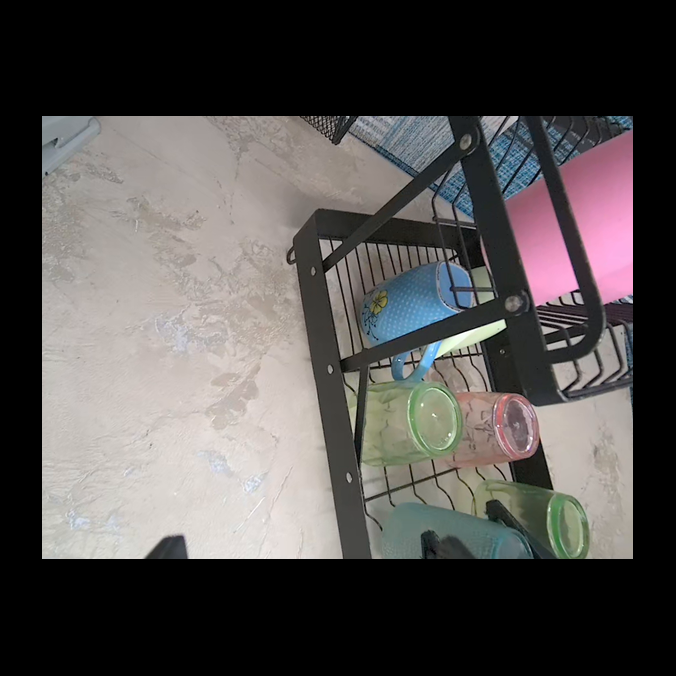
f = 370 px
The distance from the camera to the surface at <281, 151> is 46.9 cm.
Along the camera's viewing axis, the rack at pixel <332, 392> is 36.5 cm out.
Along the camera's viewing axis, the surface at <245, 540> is 33.0 cm out.
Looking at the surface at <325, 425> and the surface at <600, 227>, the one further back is the surface at <325, 425>.
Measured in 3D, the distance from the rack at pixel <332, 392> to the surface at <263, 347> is 8.7 cm.
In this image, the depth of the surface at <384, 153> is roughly 58.2 cm.
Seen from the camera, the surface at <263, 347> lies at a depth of 38.7 cm.
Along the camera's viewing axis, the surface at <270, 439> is 36.6 cm out.
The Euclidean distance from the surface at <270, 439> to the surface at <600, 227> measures 30.3 cm.
